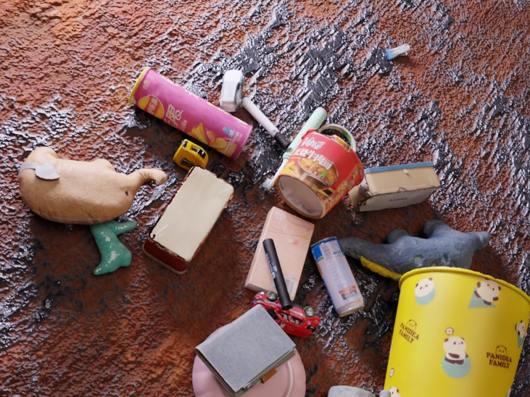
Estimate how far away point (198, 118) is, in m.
1.131
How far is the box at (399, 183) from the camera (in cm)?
127.1
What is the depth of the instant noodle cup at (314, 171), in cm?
118.9
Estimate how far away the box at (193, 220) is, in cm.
109.3
